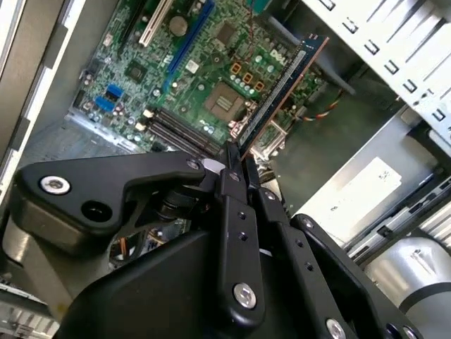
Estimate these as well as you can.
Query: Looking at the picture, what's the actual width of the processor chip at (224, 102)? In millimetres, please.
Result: Width-wise, the processor chip at (224, 102) comes in at 43 millimetres.
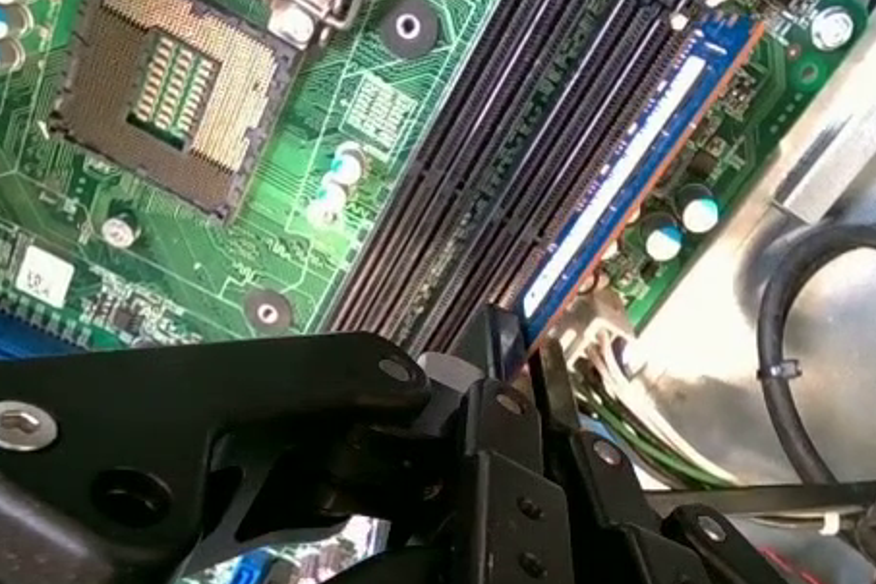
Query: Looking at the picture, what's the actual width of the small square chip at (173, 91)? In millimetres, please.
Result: Width-wise, the small square chip at (173, 91) comes in at 43 millimetres.
